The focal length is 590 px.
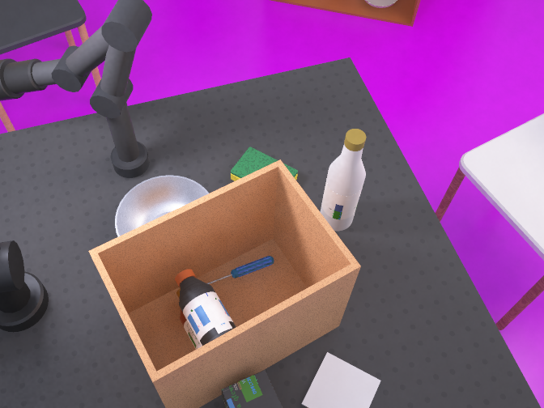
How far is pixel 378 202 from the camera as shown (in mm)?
1088

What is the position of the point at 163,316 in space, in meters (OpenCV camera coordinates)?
(-0.177, 0.185, 0.953)

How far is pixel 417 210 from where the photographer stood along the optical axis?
108.2 cm

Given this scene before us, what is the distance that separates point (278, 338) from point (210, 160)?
1.397ft

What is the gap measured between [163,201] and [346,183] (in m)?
0.341

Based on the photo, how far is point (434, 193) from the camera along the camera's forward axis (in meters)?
2.234

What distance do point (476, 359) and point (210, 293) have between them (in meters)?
0.434

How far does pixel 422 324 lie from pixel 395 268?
0.105m

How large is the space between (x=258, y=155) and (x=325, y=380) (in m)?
0.428

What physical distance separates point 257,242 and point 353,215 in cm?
17.6

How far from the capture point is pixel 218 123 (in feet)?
3.861

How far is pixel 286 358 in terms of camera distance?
92.7 cm

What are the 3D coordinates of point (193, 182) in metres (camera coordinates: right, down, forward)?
(-0.139, -0.038, 1.041)

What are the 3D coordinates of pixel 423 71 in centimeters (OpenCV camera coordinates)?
(65.6, -57.3, 257.1)

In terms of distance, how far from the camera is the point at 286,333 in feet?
2.706

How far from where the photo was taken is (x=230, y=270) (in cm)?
100.1

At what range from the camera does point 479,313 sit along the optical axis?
0.980 metres

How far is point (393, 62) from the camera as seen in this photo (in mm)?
2595
